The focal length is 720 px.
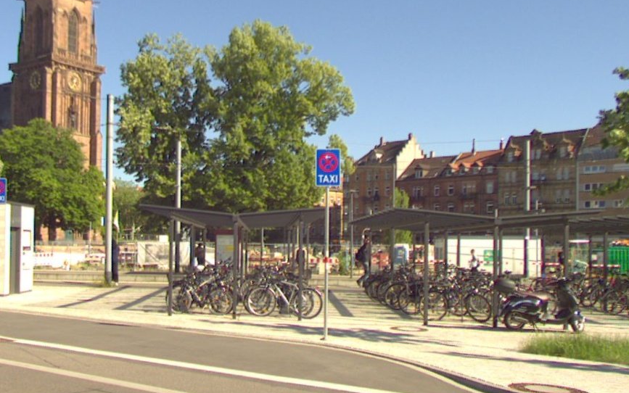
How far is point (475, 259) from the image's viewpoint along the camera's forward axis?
4886 cm

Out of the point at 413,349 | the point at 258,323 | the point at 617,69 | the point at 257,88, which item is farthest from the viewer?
the point at 257,88

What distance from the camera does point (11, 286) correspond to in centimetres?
2201

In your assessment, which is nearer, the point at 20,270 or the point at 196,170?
the point at 20,270

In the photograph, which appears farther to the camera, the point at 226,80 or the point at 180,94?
the point at 180,94

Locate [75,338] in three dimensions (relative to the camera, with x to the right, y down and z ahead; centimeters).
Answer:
(-413, 240, 1200)

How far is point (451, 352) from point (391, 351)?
3.39ft

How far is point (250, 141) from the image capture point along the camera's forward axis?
203 feet

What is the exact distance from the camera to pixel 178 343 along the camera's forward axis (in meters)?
11.8

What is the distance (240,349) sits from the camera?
11.1 meters

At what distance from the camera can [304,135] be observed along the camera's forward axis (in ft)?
204

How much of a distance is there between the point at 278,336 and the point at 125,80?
174 feet

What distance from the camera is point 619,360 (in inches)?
461

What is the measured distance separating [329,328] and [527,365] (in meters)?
5.50

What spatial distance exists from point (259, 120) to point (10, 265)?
143ft

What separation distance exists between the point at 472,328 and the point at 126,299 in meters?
10.7

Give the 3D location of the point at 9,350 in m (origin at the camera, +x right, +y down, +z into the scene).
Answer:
(-4.63, 2.29, 10.37)

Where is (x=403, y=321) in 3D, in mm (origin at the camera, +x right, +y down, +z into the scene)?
(2043, 2885, 17662)

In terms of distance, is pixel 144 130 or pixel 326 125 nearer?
pixel 144 130

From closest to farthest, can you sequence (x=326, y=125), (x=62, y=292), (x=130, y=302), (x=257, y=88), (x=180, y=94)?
1. (x=130, y=302)
2. (x=62, y=292)
3. (x=257, y=88)
4. (x=326, y=125)
5. (x=180, y=94)

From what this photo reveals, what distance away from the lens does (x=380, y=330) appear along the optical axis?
51.2 feet

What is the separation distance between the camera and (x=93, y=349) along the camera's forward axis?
10.8 metres

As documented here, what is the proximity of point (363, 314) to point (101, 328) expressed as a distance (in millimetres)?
7884
